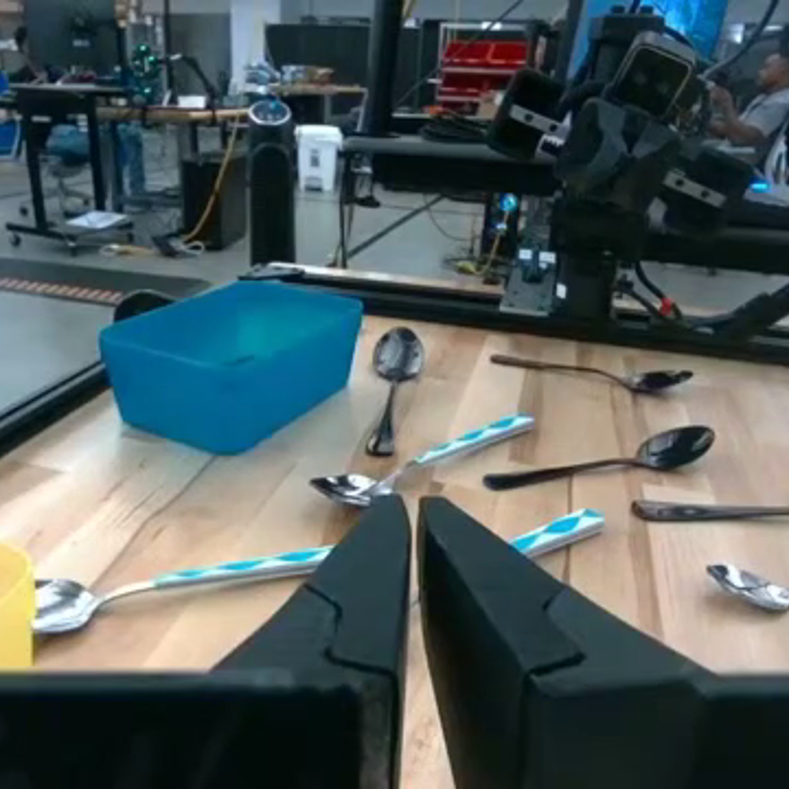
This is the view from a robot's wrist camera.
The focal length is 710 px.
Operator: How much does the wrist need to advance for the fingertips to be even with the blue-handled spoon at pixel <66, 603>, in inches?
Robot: The blue-handled spoon at pixel <66, 603> is 7 inches ahead.
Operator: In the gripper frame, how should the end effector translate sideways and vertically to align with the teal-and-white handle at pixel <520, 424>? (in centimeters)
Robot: To center the teal-and-white handle at pixel <520, 424> on the tool axis, the gripper moves 11 centimeters right and 14 centimeters down.
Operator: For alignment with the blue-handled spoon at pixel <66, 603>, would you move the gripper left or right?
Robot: That's left.
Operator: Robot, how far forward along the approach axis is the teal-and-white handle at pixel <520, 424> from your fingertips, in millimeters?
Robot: Roughly 380 millimeters.
